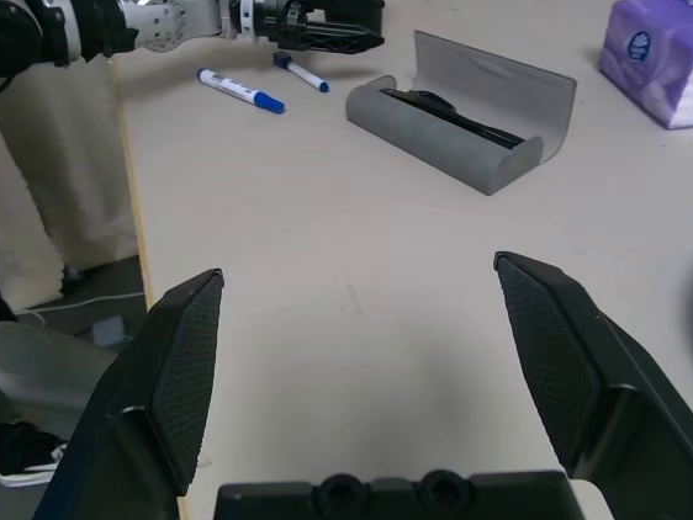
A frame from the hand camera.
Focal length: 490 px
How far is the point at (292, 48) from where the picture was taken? 461 millimetres
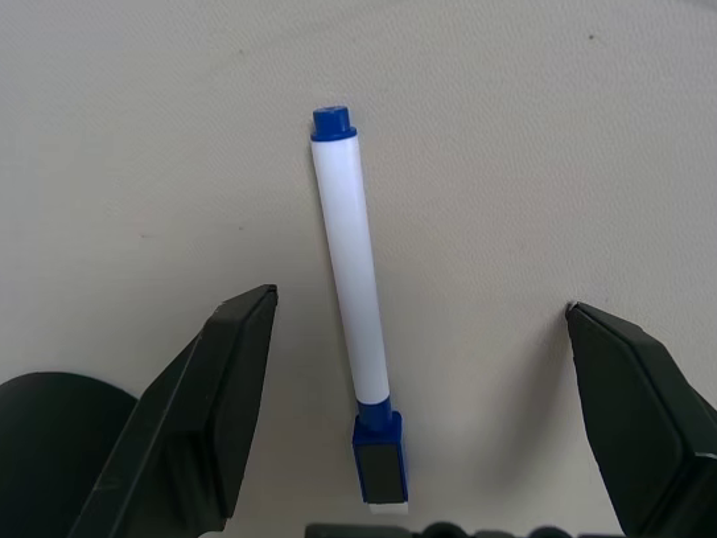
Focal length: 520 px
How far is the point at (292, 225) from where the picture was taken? 134 millimetres
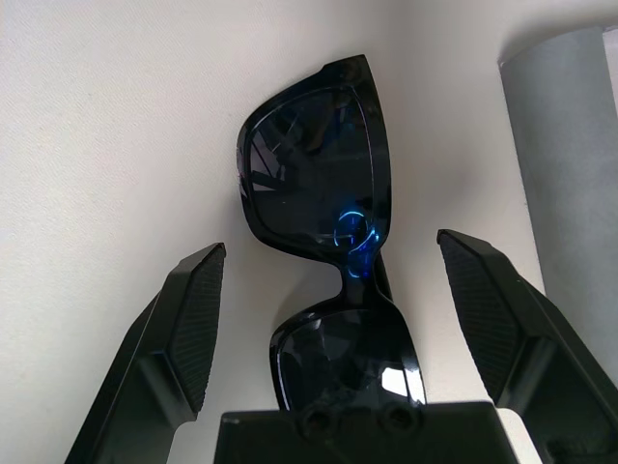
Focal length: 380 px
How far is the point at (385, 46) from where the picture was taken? 144 millimetres
